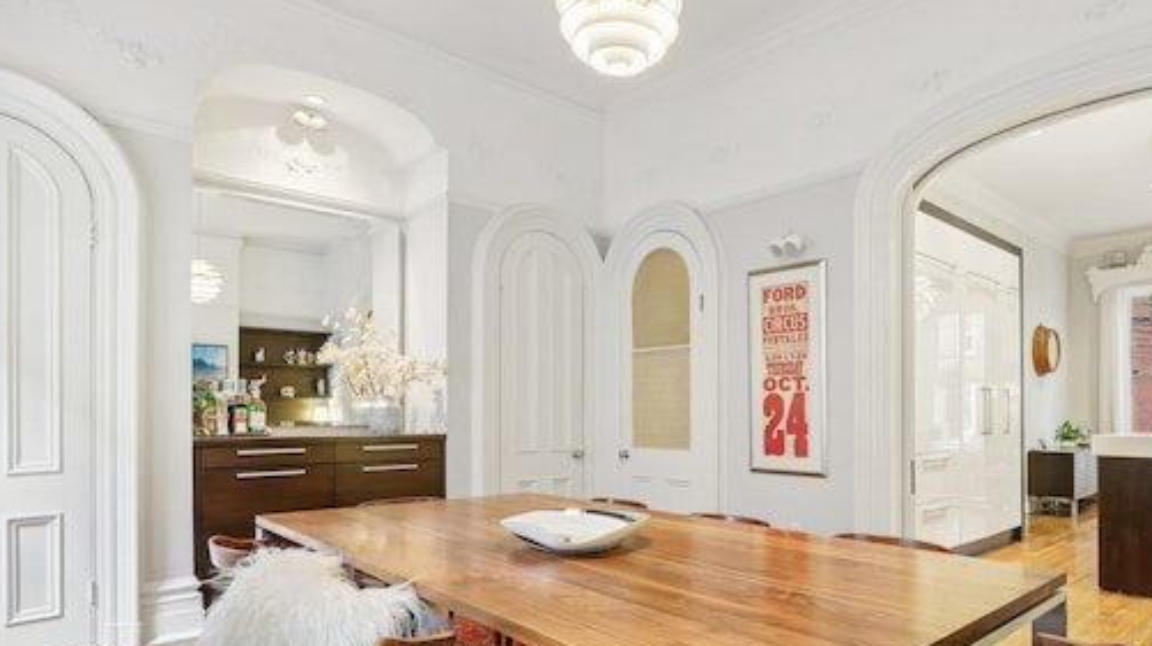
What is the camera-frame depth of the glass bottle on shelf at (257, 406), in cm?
377.7
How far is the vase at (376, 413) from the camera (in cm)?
429.7
